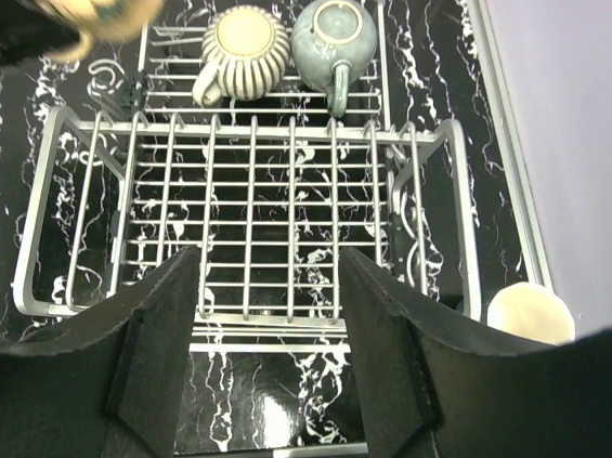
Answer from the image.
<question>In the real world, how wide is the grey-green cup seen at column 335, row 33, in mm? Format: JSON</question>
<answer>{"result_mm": 93}</answer>
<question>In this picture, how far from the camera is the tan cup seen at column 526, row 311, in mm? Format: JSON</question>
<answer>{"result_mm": 398}</answer>
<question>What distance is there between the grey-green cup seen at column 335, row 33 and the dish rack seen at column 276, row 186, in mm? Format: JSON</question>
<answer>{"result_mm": 194}</answer>
